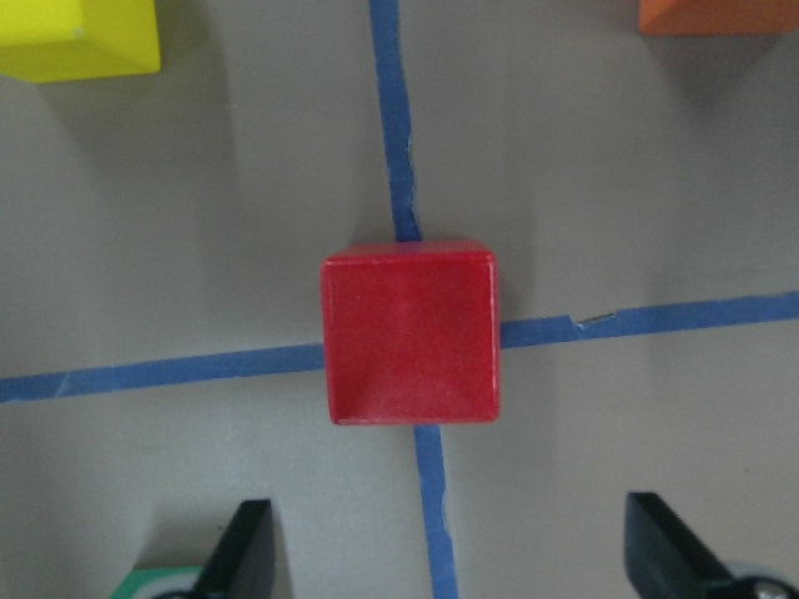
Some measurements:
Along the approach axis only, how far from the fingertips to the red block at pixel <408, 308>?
0.8 centimetres
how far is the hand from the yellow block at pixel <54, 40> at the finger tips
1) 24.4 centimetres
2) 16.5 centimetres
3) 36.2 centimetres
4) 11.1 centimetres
2)
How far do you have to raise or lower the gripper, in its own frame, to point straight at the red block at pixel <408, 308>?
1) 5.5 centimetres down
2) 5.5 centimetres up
2)
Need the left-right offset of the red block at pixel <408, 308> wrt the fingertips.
1.0 centimetres to the left
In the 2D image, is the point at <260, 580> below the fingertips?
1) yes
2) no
1)
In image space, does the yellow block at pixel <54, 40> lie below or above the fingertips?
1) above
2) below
1)
